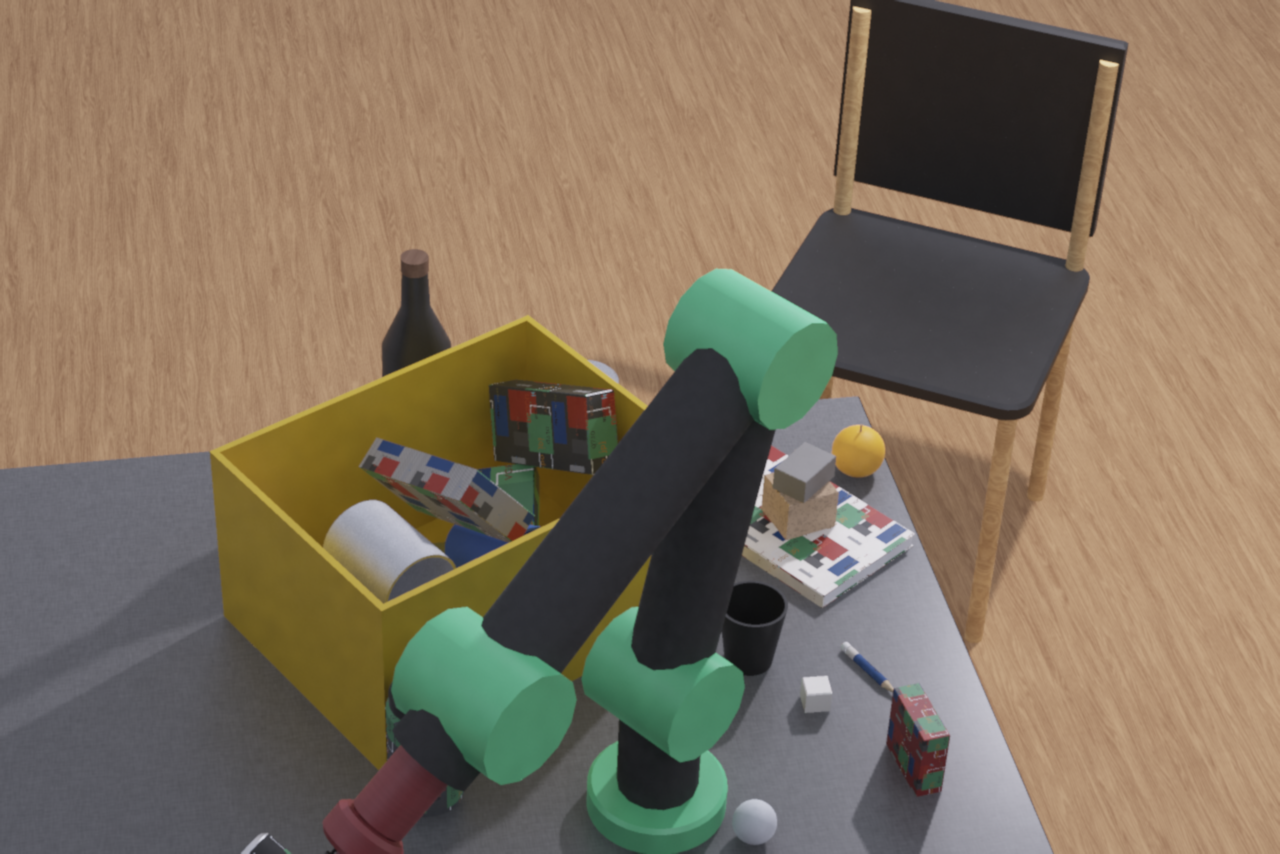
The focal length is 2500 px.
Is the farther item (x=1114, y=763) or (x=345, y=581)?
(x=1114, y=763)

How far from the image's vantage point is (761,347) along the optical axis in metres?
2.12

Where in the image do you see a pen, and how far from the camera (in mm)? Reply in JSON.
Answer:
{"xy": [866, 666], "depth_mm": 2591}

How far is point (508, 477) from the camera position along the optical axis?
8.817 feet

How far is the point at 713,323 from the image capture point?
2.14 meters

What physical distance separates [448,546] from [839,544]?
0.45 m

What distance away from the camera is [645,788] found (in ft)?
7.77

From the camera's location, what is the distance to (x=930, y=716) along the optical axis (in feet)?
7.99

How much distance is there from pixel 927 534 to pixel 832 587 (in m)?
1.42

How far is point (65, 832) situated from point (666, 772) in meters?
0.58

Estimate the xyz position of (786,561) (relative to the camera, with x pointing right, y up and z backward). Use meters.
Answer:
(0.159, -0.146, -2.706)

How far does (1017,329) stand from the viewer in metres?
3.74

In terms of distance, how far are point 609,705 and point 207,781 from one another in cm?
41.9

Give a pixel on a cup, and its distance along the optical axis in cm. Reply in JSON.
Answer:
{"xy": [753, 626], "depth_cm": 253.1}

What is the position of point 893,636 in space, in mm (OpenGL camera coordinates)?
(268, -222, -2643)

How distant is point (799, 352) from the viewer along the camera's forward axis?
213.3cm

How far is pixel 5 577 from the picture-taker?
8.746ft

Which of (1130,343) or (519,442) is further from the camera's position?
(1130,343)

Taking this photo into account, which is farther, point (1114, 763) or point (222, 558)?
point (1114, 763)
